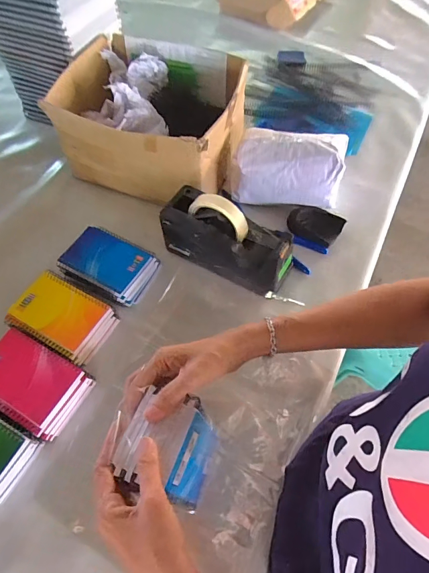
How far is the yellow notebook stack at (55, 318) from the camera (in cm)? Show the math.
Endpoints: (21, 294), (104, 341)
True size: about 14.3 cm
Apparent size = sqrt((104 - 21)^2 + (341 - 294)^2) = 95 px
Focal length: about 370 px
Depth = focal length * true size / apparent size = 370 * 14.3 / 95 = 55.7 cm
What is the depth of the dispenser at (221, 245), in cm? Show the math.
Endpoints: (161, 209), (289, 271)
True size: about 21.9 cm
Apparent size = sqrt((289 - 161)^2 + (271 - 209)^2) = 142 px
Depth = focal length * true size / apparent size = 370 * 21.9 / 142 = 57.1 cm
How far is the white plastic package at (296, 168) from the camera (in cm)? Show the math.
Endpoints: (233, 168), (345, 168)
True size: about 19.9 cm
Apparent size = 345 - 233 = 112 px
Depth = focal length * true size / apparent size = 370 * 19.9 / 112 = 65.7 cm
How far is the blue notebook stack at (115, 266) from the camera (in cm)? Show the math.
Endpoints: (71, 244), (146, 286)
True size: about 14.1 cm
Apparent size = sqrt((146 - 71)^2 + (286 - 244)^2) = 86 px
Depth = focal length * true size / apparent size = 370 * 14.1 / 86 = 60.7 cm
